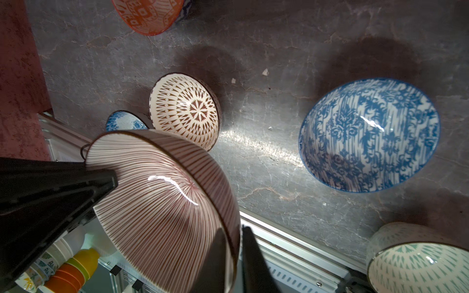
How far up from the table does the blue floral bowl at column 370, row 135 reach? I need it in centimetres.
5.4
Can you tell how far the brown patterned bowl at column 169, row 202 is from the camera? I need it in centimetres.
14.8
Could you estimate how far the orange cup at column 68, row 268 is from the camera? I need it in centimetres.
55.9
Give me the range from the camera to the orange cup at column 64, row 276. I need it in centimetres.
54.4
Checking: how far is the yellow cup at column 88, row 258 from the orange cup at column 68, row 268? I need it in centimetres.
6.4
